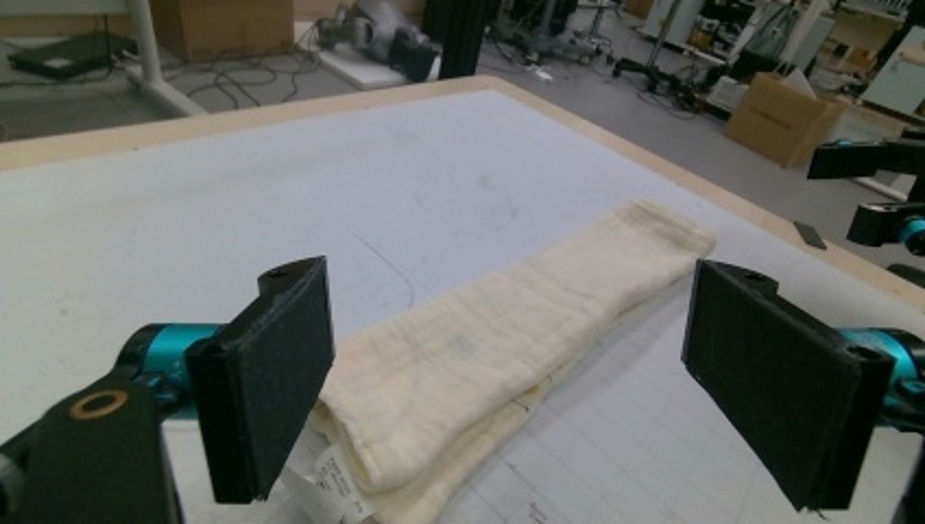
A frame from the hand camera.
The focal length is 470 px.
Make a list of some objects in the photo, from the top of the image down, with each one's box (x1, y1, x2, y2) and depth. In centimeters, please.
- cardboard box: [151, 0, 295, 61], 195.7 cm
- gray machine: [316, 0, 439, 83], 232.4 cm
- small black object: [388, 28, 439, 83], 228.1 cm
- black laptop: [9, 31, 137, 81], 175.3 cm
- cardboard box: [724, 74, 844, 168], 264.1 cm
- folded cream cloth: [312, 201, 713, 524], 20.0 cm
- small black object: [794, 221, 827, 251], 48.3 cm

